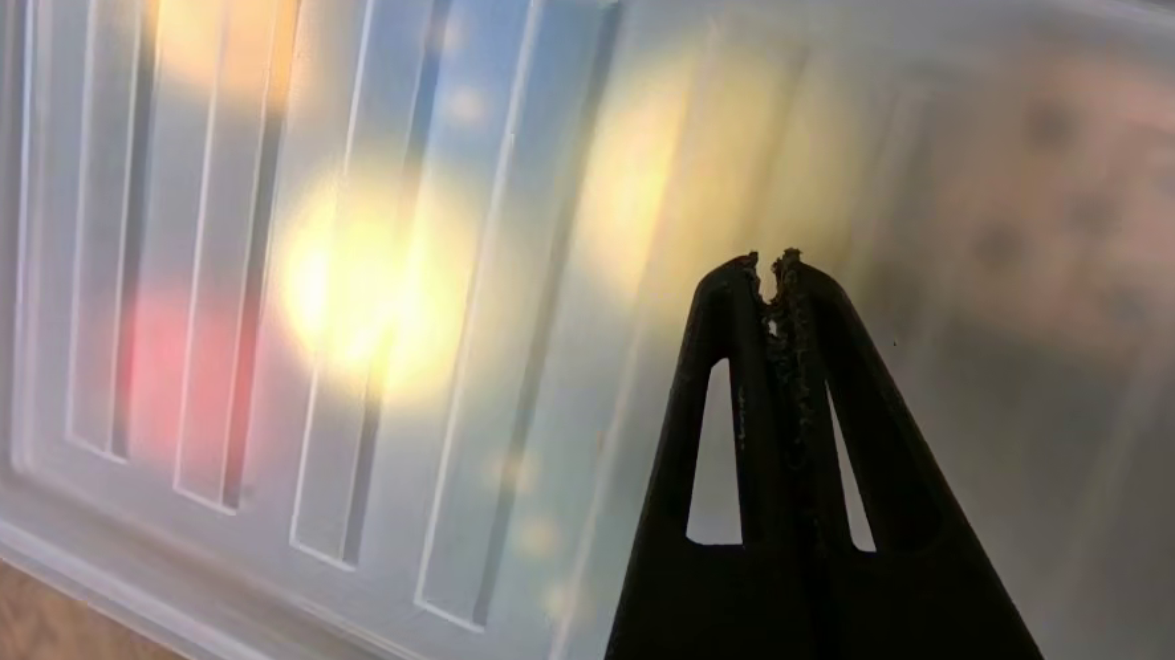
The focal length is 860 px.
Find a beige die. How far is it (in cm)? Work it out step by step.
Location: (1109, 170)
Endpoints: (1048, 345), (1137, 63)
Apparent size = √((1137 − 1048)² + (345 − 63)²) = 296 px
Physical size ≈ 4.4 cm
Distance = focal length × physical size / apparent size = 860 × 4.4 / 296 = 12.8 cm
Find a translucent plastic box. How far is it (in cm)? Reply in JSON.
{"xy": [378, 97], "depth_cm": 15.9}
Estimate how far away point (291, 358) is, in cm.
17.7
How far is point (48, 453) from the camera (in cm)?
19.8
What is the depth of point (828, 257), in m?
0.14
